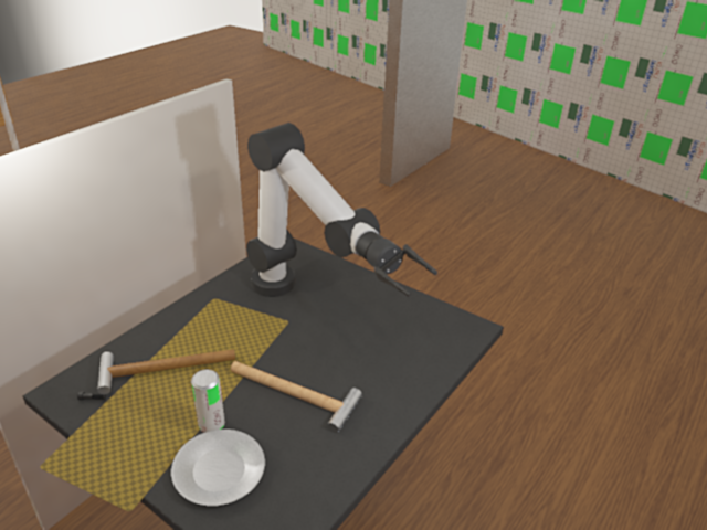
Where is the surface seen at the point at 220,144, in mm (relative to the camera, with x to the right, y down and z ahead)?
(-393, -357, 1838)

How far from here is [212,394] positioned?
1212mm

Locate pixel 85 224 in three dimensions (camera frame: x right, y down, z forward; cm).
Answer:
(-67.3, -10.1, 154.6)

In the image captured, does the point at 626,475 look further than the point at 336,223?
Yes

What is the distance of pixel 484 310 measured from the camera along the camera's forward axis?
2739 mm

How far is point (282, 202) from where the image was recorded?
1.521m

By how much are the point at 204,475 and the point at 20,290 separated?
26.46 inches

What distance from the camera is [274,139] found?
4.600 feet

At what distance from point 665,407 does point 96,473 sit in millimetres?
1958

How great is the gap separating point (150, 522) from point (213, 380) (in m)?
0.891

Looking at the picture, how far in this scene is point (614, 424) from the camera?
222.7 centimetres

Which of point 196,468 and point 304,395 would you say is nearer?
point 196,468

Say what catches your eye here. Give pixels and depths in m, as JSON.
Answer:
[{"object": "hammer", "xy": [155, 366], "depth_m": 1.399}, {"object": "plate", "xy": [218, 467], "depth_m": 1.199}, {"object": "can", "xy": [208, 401], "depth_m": 1.215}]

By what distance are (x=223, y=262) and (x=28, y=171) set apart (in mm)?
759

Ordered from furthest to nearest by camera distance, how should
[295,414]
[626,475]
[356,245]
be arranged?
[626,475]
[356,245]
[295,414]

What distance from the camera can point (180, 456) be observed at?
1203 millimetres

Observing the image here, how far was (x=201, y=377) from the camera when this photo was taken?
1217 millimetres

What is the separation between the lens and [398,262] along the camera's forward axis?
1374mm
